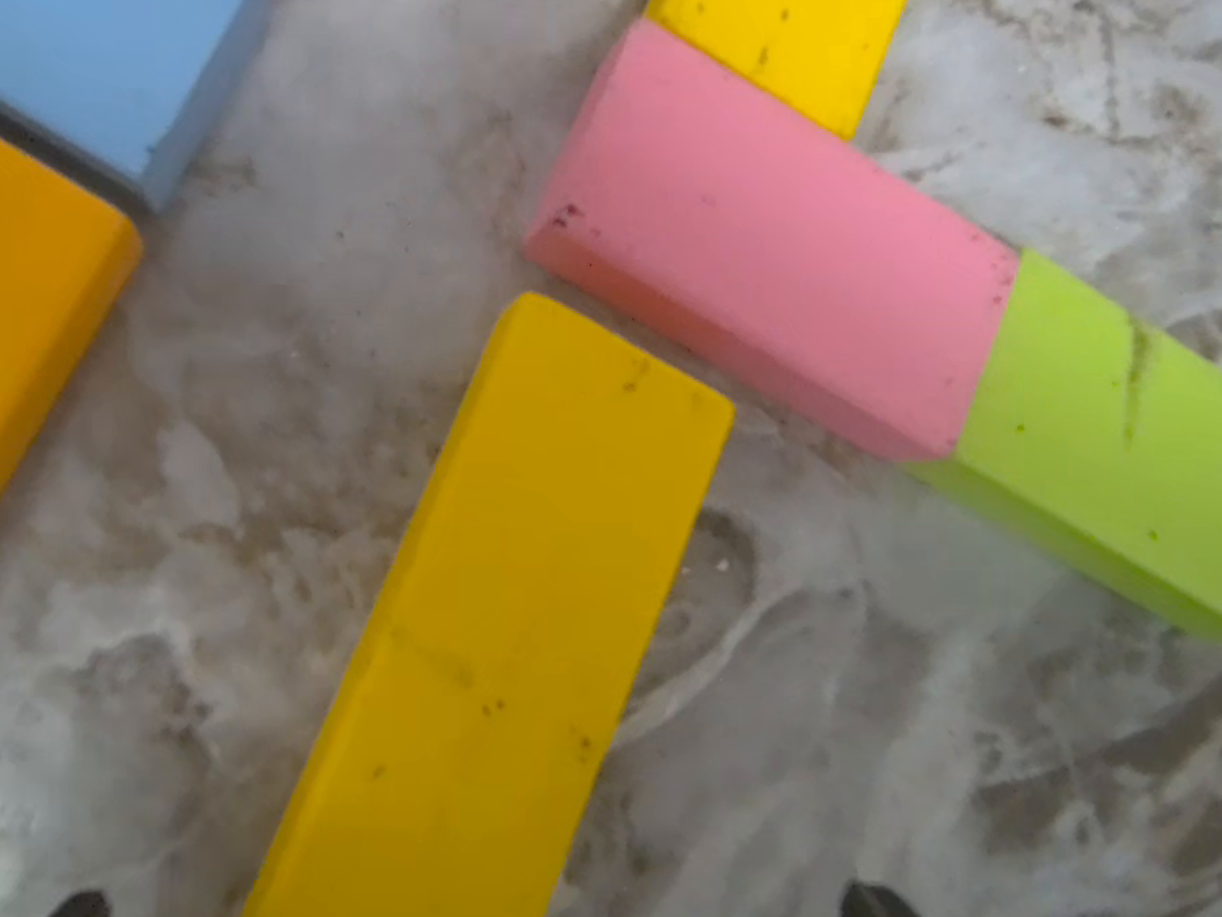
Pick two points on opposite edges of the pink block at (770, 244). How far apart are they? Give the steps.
Physical span ≈ 6.1 cm
Opposite edges: (572, 130), (983, 367)
Span in pixels = sqrt((983 - 572)^2 + (367 - 130)^2) = 474 px
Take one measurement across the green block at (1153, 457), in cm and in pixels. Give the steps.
Physical span ≈ 3.2 cm
Opposite edges: (1087, 574), (1209, 362)
Span in pixels = sqrt((1209 - 1087)^2 + (574 - 362)^2) = 245 px
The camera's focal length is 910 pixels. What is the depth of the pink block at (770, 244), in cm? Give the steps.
Distance from the camera = focal length * physical span / span in pixels = 910 * 6.1 / 474 = 11.7 cm
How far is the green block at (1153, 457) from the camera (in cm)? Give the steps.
Distance from the camera = focal length * physical span / span in pixels = 910 * 3.2 / 245 = 11.9 cm
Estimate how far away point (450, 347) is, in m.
0.119
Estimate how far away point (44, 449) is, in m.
0.107
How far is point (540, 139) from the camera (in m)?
0.123
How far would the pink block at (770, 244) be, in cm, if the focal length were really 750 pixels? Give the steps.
Distance from the camera = focal length * physical span / span in pixels = 750 * 6.1 / 474 = 9.7 cm
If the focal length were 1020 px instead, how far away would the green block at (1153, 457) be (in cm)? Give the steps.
Distance from the camera = focal length * physical span / span in pixels = 1020 * 3.2 / 245 = 13.3 cm
